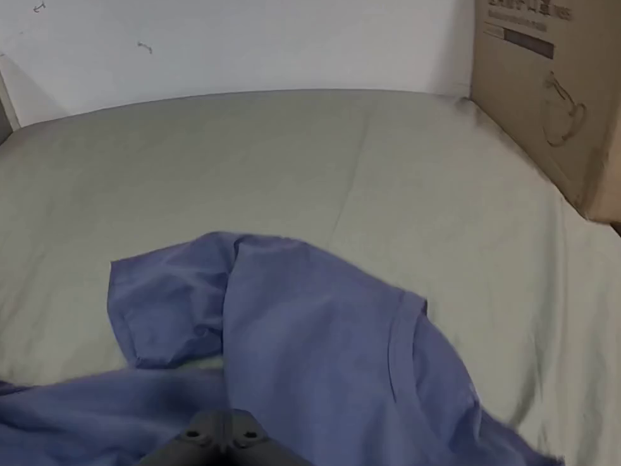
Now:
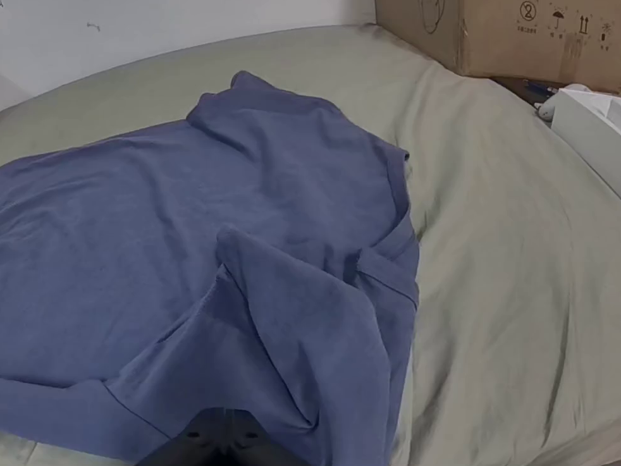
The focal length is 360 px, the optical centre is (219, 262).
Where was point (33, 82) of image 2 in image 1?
[69, 98]
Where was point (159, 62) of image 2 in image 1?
[216, 108]
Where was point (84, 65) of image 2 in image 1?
[128, 90]
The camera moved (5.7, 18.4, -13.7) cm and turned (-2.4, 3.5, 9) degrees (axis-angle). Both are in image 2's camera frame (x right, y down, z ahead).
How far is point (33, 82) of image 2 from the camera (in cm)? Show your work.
In image 1: (69, 98)
Lens distortion: too large to triangulate
Estimated depth ≈ 115.8 cm
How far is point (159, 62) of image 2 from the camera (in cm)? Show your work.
In image 1: (216, 108)
Lens distortion: too large to triangulate
Estimated depth ≈ 93.6 cm
